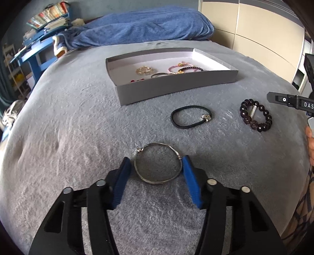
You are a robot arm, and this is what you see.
- the blue towel-covered pillow located at (x=141, y=27) observed depth: 26.9 inches
- distance from camera to the grey tray located at (x=176, y=84): 7.3 inches
- point (x=103, y=131) depth: 5.7 inches
- shallower of point (x=115, y=30) and point (x=237, y=82): point (x=237, y=82)
- the blue towel-covered pillow located at (x=141, y=27) to the grey tray located at (x=176, y=84) dist: 34.8 inches
- depth to point (x=90, y=135): 5.5 inches
- viewer distance to point (x=238, y=183): 3.7 inches
